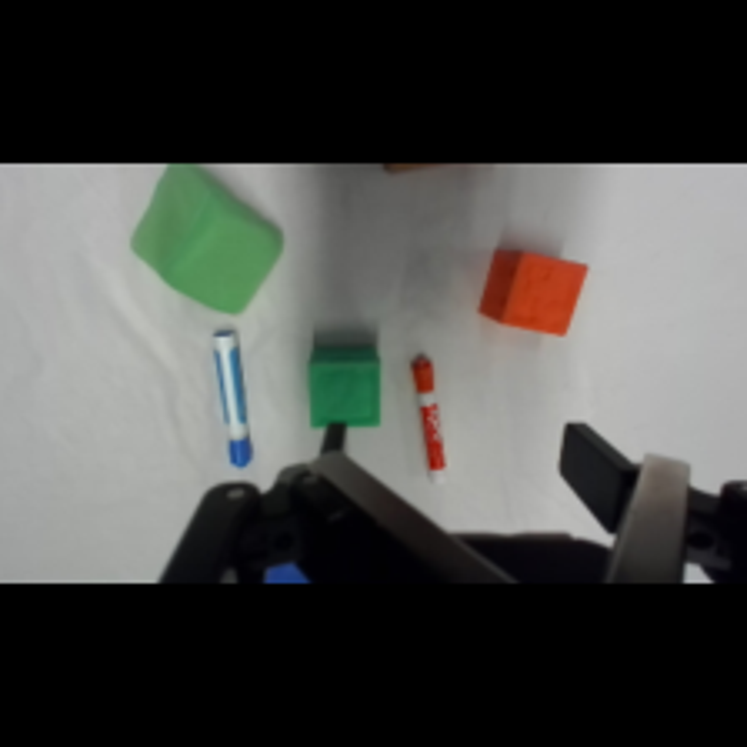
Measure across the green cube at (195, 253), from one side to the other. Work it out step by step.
True span ≈ 7.6 cm
Edge pixels: (173, 287), (233, 198)
Apparent span = √((233 - 173)² + (287 - 198)²) = 107 px
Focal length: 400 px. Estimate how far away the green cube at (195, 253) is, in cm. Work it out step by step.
Distance from the camera = focal length × true span / apparent span = 400 × 7.6 / 107 = 28.4 cm
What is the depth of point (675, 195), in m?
0.339
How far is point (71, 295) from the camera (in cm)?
32.4
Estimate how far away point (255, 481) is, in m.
0.383
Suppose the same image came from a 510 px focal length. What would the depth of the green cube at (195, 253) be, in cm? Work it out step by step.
Distance from the camera = focal length × true span / apparent span = 510 × 7.6 / 107 = 36.2 cm
